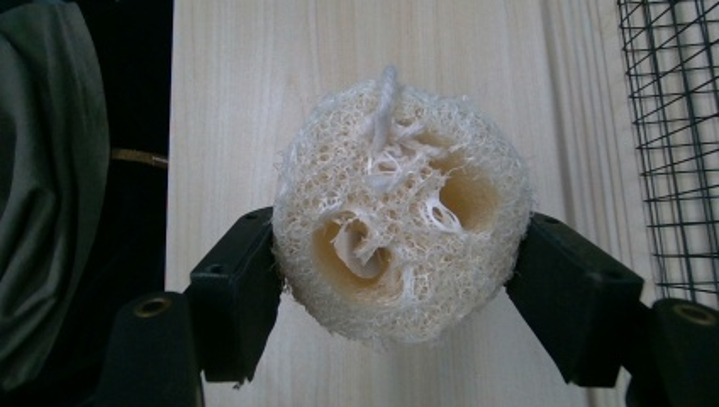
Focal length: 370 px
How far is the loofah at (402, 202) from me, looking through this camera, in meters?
0.070m.
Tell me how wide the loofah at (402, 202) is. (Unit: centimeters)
4.9cm.
